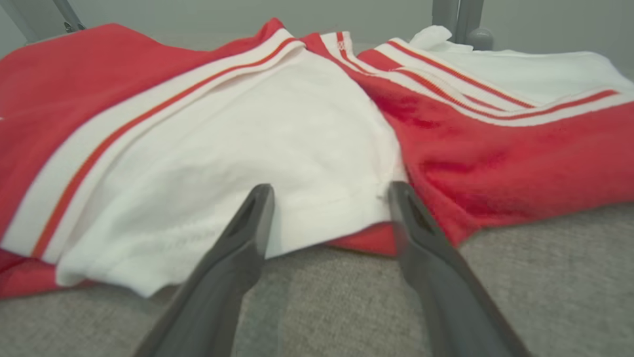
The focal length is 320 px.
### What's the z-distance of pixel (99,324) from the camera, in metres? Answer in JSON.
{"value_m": 0.107}

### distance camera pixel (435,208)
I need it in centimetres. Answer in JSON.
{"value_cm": 10.8}

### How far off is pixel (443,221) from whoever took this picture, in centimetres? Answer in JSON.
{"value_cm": 10.8}

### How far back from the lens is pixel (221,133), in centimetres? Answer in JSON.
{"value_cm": 12.1}

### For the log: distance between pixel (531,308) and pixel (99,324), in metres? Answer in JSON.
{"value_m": 0.135}

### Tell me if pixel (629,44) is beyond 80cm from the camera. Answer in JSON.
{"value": false}

